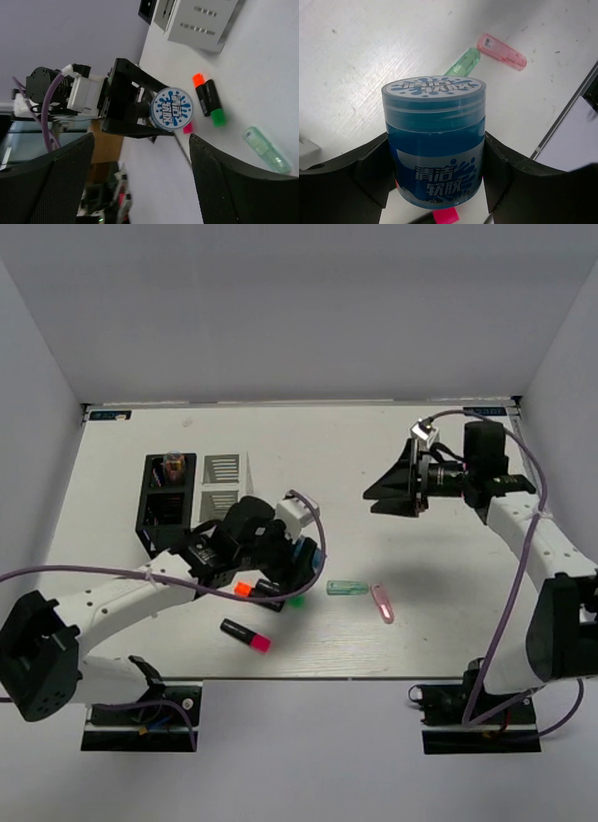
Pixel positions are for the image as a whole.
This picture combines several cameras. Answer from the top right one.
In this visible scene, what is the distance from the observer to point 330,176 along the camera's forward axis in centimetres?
6.1

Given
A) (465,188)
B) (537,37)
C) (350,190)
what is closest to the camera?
(350,190)

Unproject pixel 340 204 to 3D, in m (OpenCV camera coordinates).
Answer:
(-0.039, 0.034, 0.068)

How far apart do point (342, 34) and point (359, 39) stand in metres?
0.020

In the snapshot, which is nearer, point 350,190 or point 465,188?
point 350,190

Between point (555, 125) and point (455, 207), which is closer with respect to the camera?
point (455, 207)

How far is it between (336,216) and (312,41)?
246mm

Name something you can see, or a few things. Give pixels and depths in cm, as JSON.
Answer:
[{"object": "squat translucent blue tub", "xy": [434, 116], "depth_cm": 8.7}]

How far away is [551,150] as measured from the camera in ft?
1.006

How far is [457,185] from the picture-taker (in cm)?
10.3

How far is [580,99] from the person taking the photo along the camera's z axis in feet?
1.043

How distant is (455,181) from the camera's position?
0.101 metres

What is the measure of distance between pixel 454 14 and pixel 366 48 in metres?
0.136

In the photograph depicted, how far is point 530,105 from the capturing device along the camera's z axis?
300mm

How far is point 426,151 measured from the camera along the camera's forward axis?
93 mm

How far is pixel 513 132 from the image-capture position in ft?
0.962

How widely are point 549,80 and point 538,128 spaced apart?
0.278 feet

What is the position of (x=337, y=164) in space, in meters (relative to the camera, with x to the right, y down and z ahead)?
(-0.047, 0.022, 0.078)
